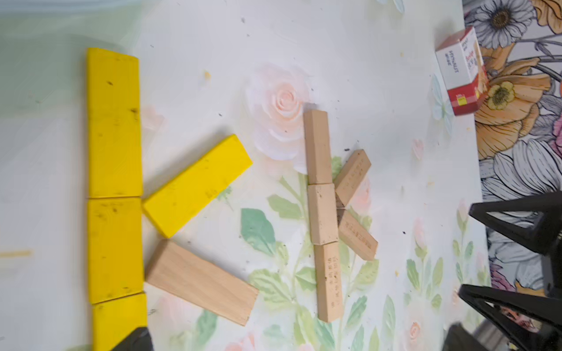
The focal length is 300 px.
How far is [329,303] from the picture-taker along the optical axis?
0.31 m

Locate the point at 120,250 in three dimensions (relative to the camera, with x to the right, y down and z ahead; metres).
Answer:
(-0.101, 0.045, 0.196)

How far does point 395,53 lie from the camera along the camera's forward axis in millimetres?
464

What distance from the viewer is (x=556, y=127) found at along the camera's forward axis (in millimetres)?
607

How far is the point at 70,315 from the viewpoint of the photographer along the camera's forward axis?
190 mm

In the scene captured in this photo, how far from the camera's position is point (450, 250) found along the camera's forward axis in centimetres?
52.6

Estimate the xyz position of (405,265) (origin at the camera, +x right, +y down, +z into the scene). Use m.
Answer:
(0.186, 0.125, 0.429)

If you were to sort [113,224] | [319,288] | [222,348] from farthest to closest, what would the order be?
1. [319,288]
2. [222,348]
3. [113,224]

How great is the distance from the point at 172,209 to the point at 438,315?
472 mm

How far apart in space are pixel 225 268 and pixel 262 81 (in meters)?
0.17

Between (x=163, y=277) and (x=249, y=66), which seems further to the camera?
(x=249, y=66)

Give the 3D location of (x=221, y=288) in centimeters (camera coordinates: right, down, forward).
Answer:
(-4.6, 8.3, 23.5)

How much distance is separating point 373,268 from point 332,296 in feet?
0.32

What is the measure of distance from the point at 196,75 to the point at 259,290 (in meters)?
0.18

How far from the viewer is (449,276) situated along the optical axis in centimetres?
51.7

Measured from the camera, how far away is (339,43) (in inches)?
14.77

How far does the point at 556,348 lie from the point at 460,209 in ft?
1.33

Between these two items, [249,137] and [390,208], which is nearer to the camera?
[249,137]

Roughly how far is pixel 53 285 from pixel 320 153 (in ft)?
0.77

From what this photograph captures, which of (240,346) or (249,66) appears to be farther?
(249,66)

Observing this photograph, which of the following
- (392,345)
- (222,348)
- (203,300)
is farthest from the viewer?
(392,345)

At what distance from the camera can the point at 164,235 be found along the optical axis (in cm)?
21.7

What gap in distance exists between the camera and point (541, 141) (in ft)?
2.06
